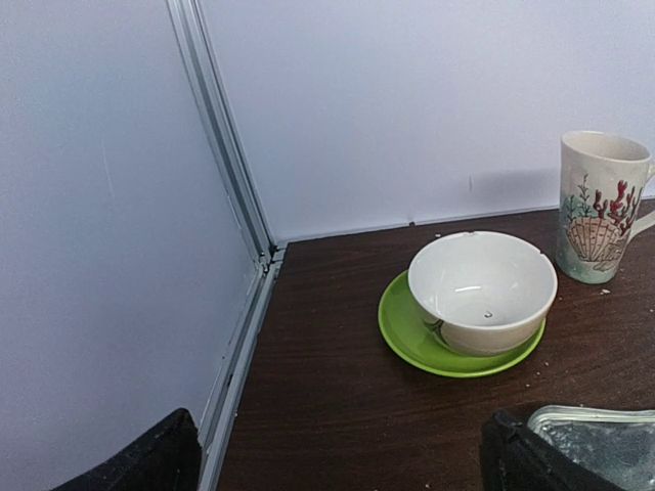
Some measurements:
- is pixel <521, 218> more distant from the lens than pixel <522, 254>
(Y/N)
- Y
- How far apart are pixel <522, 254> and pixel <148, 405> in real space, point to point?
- About 13.2 inches
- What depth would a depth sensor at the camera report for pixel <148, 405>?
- About 9.2 inches
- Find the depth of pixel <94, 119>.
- About 8.4 inches
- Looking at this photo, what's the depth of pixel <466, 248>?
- About 11.4 inches
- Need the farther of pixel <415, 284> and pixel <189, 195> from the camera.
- Pixel <189, 195>
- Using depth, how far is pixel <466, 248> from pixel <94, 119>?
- About 13.1 inches
